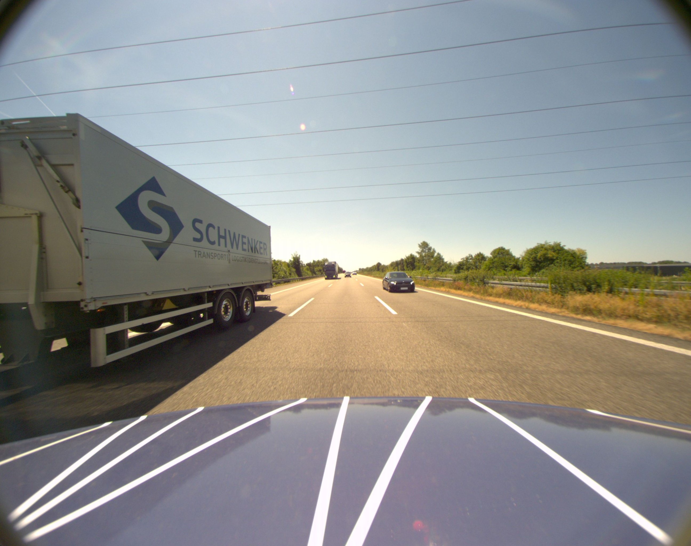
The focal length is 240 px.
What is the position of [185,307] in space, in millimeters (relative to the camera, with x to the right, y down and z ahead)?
(-3799, 750, 5707)

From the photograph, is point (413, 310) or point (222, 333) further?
point (413, 310)

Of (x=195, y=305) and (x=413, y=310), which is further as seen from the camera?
(x=413, y=310)

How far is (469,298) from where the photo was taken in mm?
13174

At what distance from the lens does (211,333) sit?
696 cm

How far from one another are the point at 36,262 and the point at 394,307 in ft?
32.5

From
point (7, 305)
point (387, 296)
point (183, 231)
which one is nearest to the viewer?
point (7, 305)

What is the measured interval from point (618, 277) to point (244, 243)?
11981mm

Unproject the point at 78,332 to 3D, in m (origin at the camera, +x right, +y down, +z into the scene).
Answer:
(-3.82, 0.81, 3.46)

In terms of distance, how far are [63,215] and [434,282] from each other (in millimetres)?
21744

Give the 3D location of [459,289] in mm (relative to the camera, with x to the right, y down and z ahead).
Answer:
(7937, 974, 17067)

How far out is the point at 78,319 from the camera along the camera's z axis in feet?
11.4

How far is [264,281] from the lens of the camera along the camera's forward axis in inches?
370

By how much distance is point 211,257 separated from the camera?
576cm

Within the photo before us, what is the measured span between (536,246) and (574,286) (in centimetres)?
3770

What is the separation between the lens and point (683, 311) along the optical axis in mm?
5587

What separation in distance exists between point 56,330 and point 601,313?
1233 centimetres

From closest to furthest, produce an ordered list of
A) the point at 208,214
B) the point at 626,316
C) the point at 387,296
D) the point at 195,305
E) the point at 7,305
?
the point at 7,305, the point at 208,214, the point at 195,305, the point at 626,316, the point at 387,296

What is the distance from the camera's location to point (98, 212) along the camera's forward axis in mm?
3191

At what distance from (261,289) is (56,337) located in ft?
23.5

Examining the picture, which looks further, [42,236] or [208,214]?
[208,214]

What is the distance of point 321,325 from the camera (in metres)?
7.56

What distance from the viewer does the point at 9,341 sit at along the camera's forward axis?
2.31m
